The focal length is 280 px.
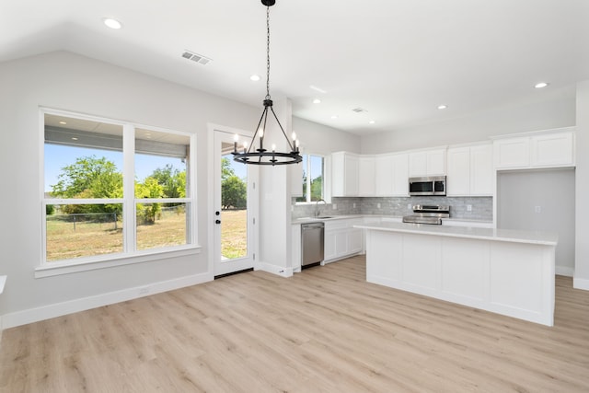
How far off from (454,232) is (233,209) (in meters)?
3.40

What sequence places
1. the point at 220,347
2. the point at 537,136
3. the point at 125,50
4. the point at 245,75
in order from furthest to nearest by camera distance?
the point at 537,136 > the point at 245,75 > the point at 125,50 > the point at 220,347

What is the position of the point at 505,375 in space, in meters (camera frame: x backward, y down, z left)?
(-2.12, 1.37, -1.62)

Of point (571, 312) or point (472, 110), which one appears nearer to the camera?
point (571, 312)

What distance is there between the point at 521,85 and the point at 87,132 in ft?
20.0

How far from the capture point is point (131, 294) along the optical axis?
3678 millimetres

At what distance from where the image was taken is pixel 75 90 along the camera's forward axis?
3299 millimetres

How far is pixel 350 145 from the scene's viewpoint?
731 centimetres

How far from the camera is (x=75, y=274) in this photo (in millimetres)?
3281

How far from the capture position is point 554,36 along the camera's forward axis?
292 cm

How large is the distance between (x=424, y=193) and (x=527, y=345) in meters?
3.87

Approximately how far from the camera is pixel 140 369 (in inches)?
87.2

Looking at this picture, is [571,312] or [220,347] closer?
[220,347]

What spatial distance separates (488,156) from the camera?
5.24 m

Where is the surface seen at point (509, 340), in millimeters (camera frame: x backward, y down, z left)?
(-2619, 1365, -2030)

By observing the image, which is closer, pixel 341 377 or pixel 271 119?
pixel 341 377

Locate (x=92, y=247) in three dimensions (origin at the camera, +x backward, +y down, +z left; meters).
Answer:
(-3.49, 0.64, 2.54)

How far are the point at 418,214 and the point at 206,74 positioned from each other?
517 cm

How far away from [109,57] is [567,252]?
25.0 feet

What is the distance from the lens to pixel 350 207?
7.20 m

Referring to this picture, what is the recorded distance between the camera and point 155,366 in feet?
7.38

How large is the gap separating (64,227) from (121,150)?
115cm

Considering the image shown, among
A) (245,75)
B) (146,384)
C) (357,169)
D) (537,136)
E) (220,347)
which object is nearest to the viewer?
(146,384)
